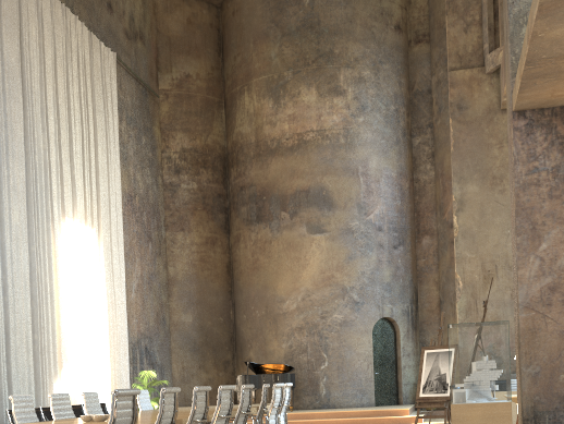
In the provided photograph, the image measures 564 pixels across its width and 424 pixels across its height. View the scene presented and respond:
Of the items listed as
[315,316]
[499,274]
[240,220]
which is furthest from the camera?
[240,220]

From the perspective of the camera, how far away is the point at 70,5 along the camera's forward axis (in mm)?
20635

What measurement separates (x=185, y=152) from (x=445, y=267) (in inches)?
298

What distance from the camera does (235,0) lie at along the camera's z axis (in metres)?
27.2

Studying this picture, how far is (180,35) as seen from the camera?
27.2 meters

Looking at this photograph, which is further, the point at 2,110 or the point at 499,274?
the point at 499,274

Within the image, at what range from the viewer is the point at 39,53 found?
18.3 meters

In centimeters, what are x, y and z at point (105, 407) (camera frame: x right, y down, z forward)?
(-329, 358, 1749)

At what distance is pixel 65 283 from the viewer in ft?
59.9

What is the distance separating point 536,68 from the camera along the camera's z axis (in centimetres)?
975

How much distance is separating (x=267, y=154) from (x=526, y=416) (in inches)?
628

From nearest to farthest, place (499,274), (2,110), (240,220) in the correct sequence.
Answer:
(2,110) < (499,274) < (240,220)

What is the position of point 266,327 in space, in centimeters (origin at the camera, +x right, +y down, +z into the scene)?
(-39, 299, 2521)

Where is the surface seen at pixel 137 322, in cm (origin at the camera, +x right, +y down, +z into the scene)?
(-345, 258, 2286)

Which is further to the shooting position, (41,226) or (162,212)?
(162,212)

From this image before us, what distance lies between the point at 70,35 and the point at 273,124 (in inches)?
284

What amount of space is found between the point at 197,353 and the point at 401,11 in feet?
34.1

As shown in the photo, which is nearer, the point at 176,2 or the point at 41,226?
the point at 41,226

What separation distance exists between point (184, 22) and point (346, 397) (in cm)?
1101

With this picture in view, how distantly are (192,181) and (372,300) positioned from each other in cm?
589

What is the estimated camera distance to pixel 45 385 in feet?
54.5

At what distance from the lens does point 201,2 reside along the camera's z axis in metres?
27.8

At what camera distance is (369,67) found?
26061 millimetres
